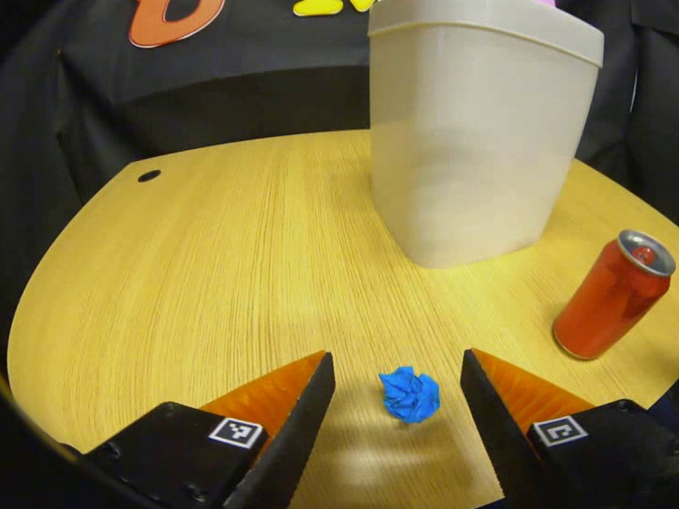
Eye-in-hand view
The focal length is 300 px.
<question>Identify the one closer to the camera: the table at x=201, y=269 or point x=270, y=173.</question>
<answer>The table at x=201, y=269</answer>
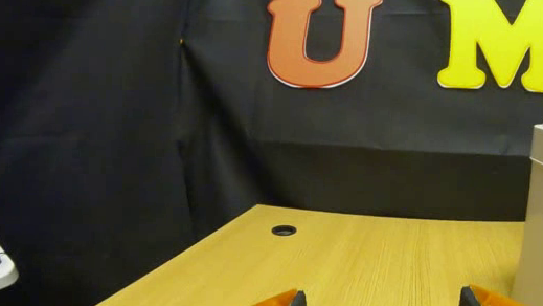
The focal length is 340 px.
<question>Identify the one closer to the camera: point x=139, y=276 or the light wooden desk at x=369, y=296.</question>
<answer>The light wooden desk at x=369, y=296</answer>
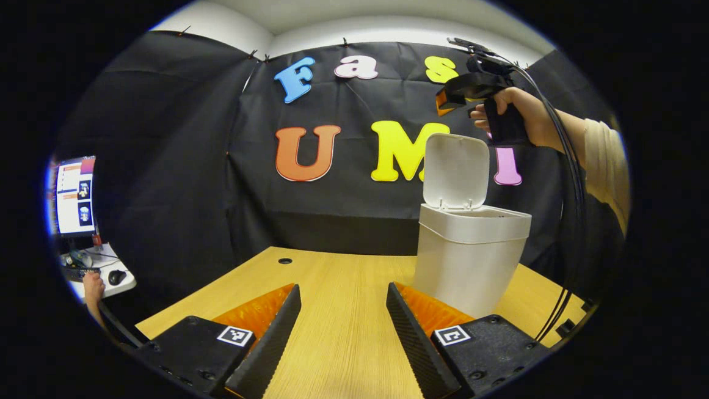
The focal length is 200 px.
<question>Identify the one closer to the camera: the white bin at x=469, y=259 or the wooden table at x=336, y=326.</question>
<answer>The white bin</answer>
